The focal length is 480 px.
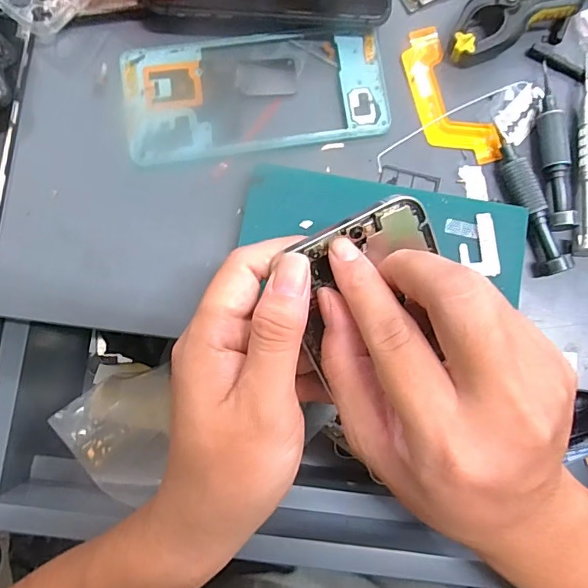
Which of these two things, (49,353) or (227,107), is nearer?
(227,107)

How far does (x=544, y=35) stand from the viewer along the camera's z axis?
31.3 cm

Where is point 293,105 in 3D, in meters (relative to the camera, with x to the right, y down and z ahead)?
(0.000, -0.120, 0.303)

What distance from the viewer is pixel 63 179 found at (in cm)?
29.1

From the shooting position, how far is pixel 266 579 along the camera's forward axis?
0.319m

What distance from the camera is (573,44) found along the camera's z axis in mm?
311

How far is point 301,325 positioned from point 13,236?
19.6cm

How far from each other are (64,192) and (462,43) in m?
0.262

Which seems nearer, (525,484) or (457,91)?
(525,484)

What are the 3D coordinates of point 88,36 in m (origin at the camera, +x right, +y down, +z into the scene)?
(-0.131, -0.164, 0.303)

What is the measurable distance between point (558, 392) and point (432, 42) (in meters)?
0.240

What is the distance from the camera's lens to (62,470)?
1.200 ft

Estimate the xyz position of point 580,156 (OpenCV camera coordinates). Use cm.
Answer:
(17.9, -8.6, 29.8)

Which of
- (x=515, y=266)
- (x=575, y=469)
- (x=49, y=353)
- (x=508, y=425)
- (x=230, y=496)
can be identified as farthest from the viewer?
(x=575, y=469)

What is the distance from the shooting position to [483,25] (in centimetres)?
30.9

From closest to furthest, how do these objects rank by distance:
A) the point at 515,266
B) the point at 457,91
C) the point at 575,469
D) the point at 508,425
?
the point at 508,425 → the point at 515,266 → the point at 457,91 → the point at 575,469

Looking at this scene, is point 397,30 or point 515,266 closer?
point 515,266

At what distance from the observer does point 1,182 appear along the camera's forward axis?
0.290 metres

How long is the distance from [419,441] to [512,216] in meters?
0.167

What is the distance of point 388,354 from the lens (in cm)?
18.4

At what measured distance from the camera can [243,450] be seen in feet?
0.661

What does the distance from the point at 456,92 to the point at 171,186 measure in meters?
0.191

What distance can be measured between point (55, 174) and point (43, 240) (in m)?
0.041
